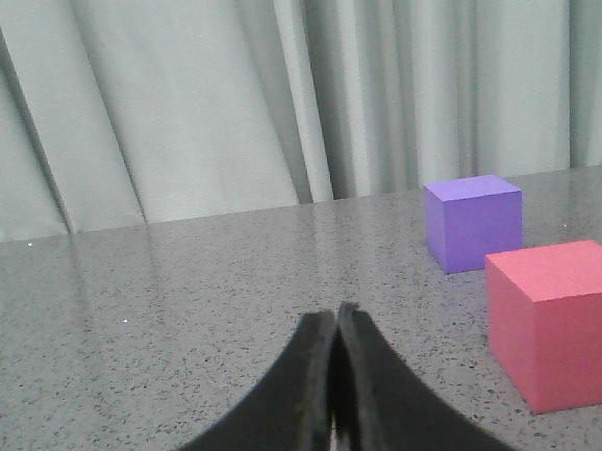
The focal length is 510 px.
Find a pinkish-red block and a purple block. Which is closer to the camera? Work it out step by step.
Pinkish-red block: at (577, 312), depth ≈ 22.6 cm
Purple block: at (473, 213), depth ≈ 38.4 cm
Compare the depths: 22.6 < 38.4
Closer to the camera: pinkish-red block
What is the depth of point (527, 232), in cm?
46.1
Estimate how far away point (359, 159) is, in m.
0.66
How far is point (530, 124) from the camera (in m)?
0.64
